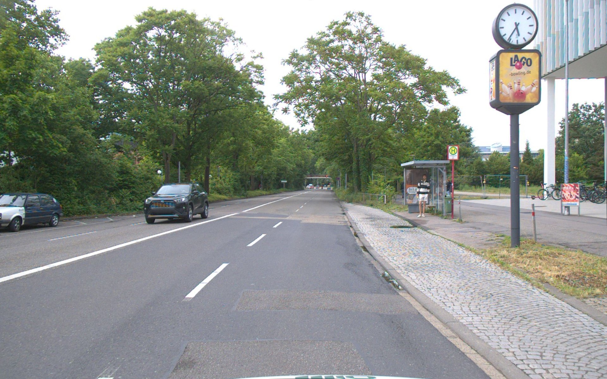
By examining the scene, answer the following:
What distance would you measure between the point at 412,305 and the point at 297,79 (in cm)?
4052

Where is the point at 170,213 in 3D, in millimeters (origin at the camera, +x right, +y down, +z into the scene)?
(-5626, 1034, 20821)

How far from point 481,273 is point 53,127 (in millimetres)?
22330

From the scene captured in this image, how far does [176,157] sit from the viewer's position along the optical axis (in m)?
46.0

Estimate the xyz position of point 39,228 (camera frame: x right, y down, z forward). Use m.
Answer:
(-10.98, 1.65, 20.87)

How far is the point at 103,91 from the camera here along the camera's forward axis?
137 ft

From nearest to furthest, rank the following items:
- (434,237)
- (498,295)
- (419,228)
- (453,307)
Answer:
(453,307), (498,295), (434,237), (419,228)

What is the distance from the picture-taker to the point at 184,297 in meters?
7.08

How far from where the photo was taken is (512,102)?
10918 millimetres

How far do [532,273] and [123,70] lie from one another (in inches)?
1356

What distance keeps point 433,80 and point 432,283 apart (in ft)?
116

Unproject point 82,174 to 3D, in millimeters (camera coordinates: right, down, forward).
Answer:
(-12084, -606, 27325)

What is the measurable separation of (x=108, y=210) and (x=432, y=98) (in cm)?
2951

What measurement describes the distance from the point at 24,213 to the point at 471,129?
48.9 m

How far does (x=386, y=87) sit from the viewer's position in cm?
4166

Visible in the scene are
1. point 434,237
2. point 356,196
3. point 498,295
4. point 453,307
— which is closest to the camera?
point 453,307

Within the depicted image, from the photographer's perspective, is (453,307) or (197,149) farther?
(197,149)

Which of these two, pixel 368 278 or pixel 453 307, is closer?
pixel 453 307

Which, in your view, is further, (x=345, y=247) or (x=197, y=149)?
(x=197, y=149)

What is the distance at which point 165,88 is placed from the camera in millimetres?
42829

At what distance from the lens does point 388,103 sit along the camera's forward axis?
163ft

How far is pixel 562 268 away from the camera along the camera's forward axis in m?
8.84

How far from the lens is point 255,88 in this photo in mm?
43958
